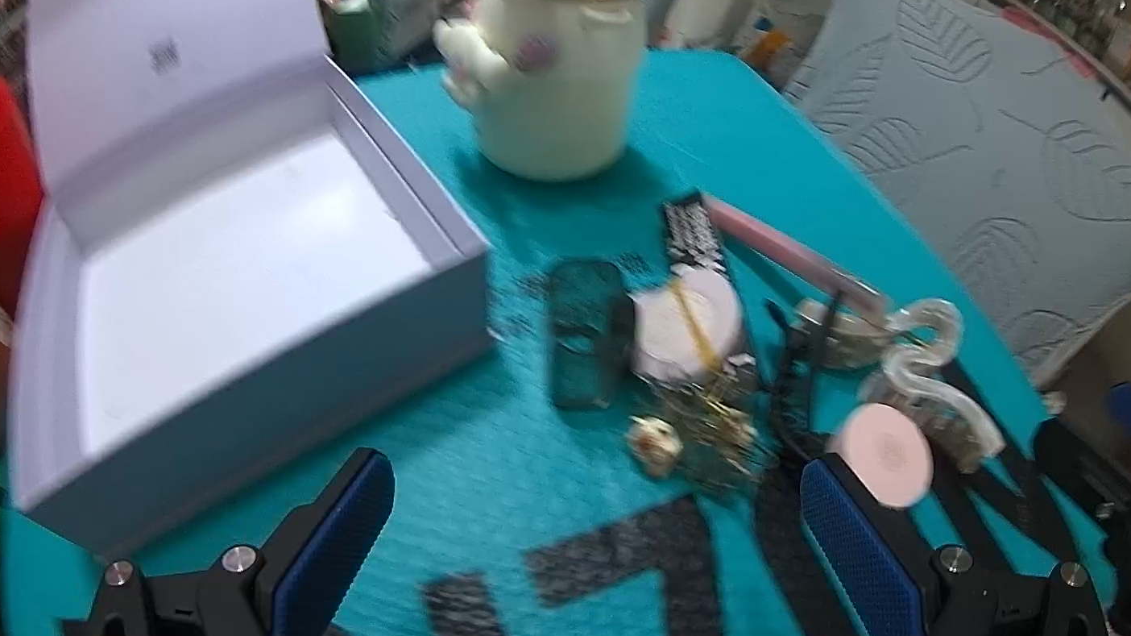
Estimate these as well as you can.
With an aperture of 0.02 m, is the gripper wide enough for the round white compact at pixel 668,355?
no
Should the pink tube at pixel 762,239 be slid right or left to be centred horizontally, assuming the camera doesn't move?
left
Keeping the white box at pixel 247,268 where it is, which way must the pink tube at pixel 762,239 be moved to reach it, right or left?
left
